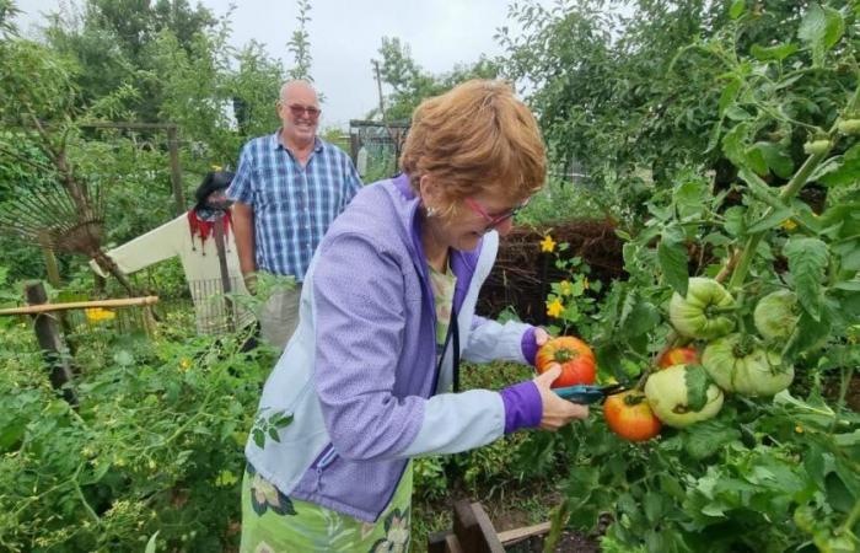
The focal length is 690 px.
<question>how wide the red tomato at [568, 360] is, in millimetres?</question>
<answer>Somewhere near 91 millimetres.</answer>
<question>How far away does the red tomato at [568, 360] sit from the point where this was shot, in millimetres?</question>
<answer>Its depth is about 1059 millimetres.</answer>
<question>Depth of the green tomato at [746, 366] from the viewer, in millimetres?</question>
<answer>It's 795 millimetres away.</answer>
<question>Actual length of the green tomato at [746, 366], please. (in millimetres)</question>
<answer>It's about 106 millimetres long.</answer>
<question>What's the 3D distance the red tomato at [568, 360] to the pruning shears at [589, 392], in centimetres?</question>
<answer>Just about 8 centimetres.</answer>
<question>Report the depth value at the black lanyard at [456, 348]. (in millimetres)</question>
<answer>Approximately 1230 millimetres.</answer>
